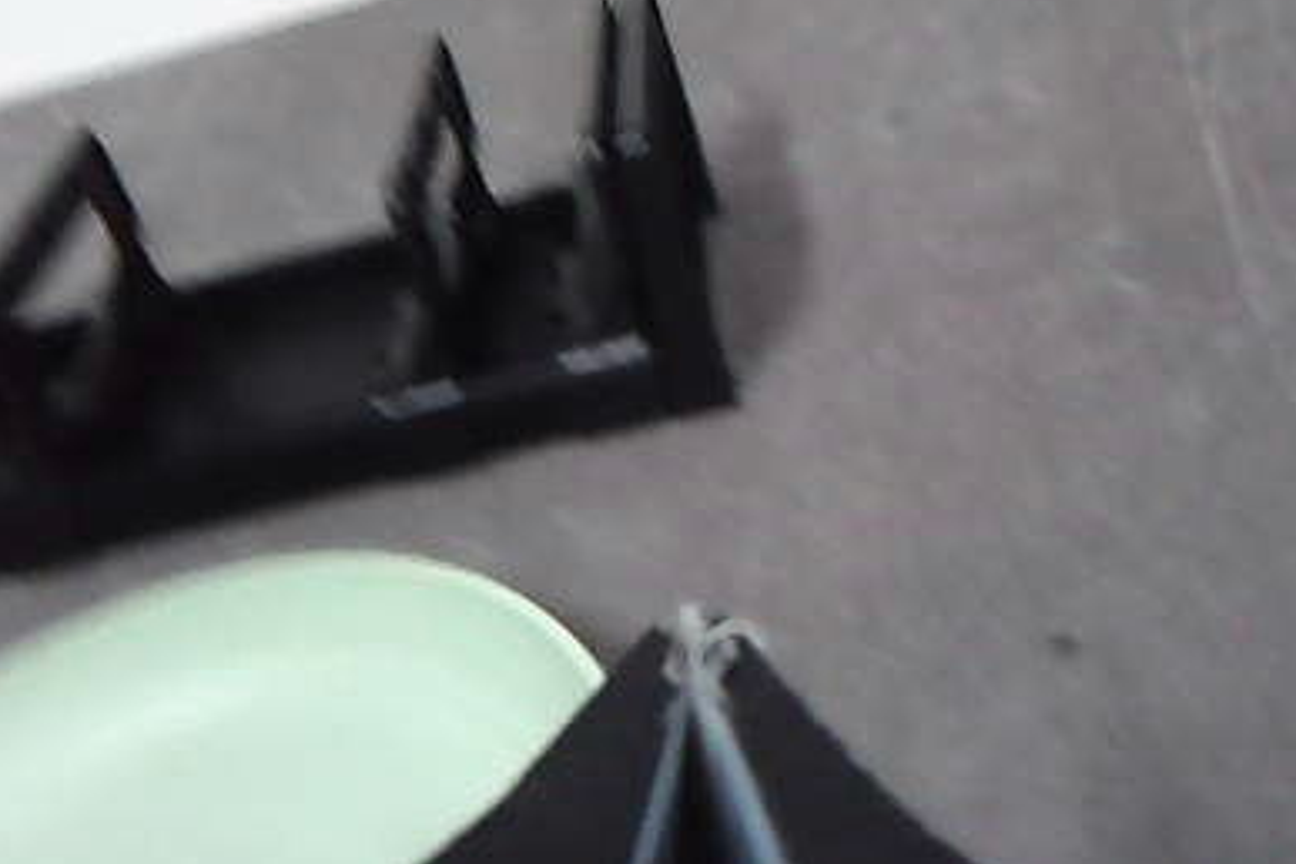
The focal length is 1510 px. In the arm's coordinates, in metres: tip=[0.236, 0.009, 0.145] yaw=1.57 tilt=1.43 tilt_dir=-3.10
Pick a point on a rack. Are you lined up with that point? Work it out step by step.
Rack: at (182, 360)
Where the gripper would land, going straight down: below the image
Offset right in the image ≈ -0.199 m
Offset up in the image ≈ 0.322 m
Image right, in the arm's axes = (cos(yaw), sin(yaw)) = (cos(1.57), sin(1.57)) = (0.001, 1.000)
Image up, in the arm's axes = (-sin(yaw), cos(yaw)) = (-1.000, 0.001)
Move = offset right × image right + offset up × image up = -0.199 × (0.001, 1.000) + 0.322 × (-1.000, 0.001) = (-0.322, -0.199) m
Target = tip + move = (0.236, 0.009) + (-0.322, -0.199) = (-0.086, -0.190) m
Length of the move = √((-0.322)² + (-0.199)²) = 0.379 m
Lined up (within 0.02 m)? 0.379 ≥ 0.02, so no
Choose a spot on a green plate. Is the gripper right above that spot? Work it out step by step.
Green plate: at (149, 795)
Where the gripper would land, going straight down: below the image
Offset right in the image ≈ -0.159 m
Offset up in the image ≈ 0.148 m
Image right, in the arm's axes = (cos(yaw), sin(yaw)) = (cos(1.57), sin(1.57)) = (0.001, 1.000)
Image up, in the arm's axes = (-sin(yaw), cos(yaw)) = (-1.000, 0.001)
Move = offset right × image right + offset up × image up = -0.159 × (0.001, 1.000) + 0.148 × (-1.000, 0.001) = (-0.148, -0.159) m
Target = tip + move = (0.236, 0.009) + (-0.148, -0.159) = (0.088, -0.150) m
Length of the move = √((-0.148)² + (-0.159)²) = 0.217 m
Lined up (within 0.02 m)? 0.217 ≥ 0.02, so no
